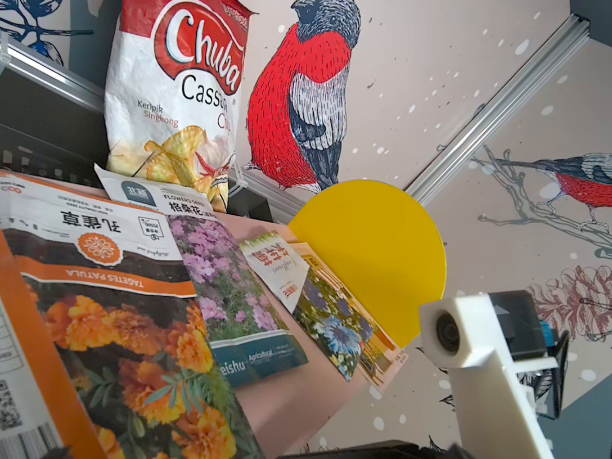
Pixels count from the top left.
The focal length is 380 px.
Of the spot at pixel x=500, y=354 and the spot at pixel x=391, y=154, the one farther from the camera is the spot at pixel x=391, y=154.
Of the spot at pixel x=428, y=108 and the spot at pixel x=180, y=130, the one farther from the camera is the spot at pixel x=428, y=108.
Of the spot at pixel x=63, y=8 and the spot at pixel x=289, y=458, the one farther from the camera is the spot at pixel x=63, y=8.
